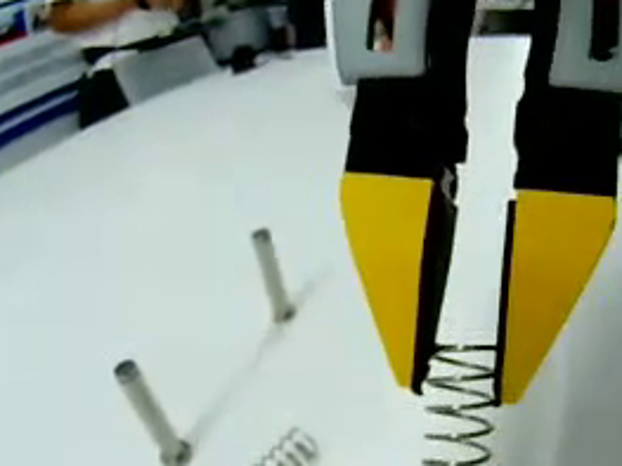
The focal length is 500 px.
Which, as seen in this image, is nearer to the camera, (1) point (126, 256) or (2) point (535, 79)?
(2) point (535, 79)

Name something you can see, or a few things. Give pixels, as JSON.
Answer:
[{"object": "spring", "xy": [457, 448]}]

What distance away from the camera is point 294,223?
42.5cm

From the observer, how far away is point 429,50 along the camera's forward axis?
0.103 m

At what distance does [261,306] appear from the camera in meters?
0.324

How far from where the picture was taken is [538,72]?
0.093 metres

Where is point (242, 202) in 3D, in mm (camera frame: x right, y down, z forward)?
(-68, -30, 491)

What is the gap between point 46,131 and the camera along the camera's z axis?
2.192m

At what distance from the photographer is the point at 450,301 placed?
288 millimetres

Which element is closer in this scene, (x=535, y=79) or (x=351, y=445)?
(x=535, y=79)

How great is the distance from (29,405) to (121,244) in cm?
20.9

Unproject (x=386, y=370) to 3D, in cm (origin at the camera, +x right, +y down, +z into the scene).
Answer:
(3.8, 7.0, 24.8)

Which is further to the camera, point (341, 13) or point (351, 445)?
point (351, 445)

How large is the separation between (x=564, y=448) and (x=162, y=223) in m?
0.414

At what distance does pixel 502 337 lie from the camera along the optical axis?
97 millimetres

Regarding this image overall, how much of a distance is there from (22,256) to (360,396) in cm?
45.3

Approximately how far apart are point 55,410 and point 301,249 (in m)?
0.213

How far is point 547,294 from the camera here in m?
0.089
